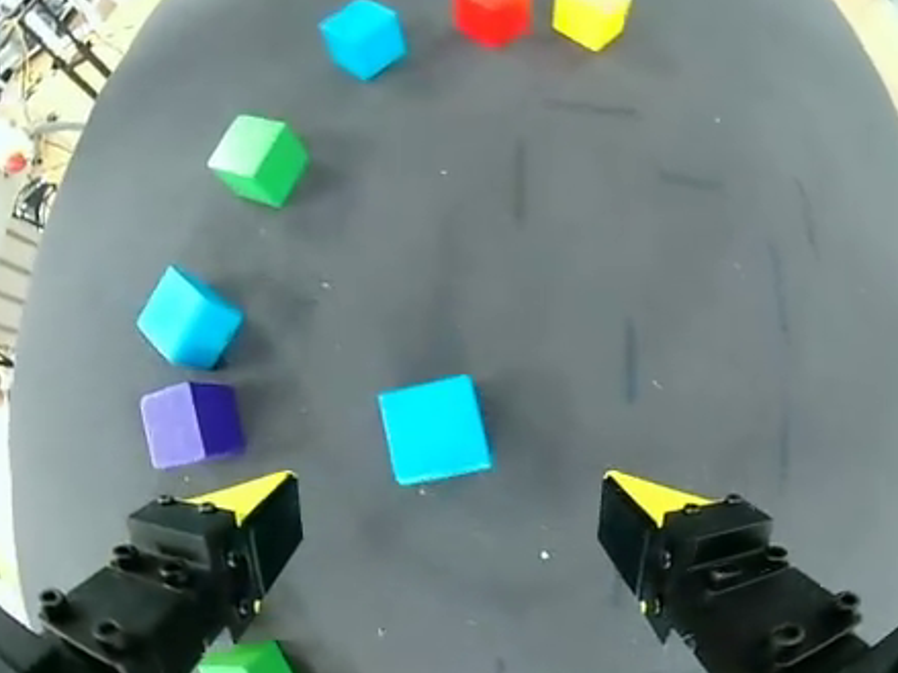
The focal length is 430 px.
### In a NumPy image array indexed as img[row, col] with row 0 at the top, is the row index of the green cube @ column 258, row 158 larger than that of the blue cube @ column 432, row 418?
no

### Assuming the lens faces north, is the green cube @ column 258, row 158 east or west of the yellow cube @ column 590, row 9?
west

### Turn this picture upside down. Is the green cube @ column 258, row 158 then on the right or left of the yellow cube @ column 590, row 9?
right

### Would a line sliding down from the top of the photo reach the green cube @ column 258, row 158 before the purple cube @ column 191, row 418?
yes

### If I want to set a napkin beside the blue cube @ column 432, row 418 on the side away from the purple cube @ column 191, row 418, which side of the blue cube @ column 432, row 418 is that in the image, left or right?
right

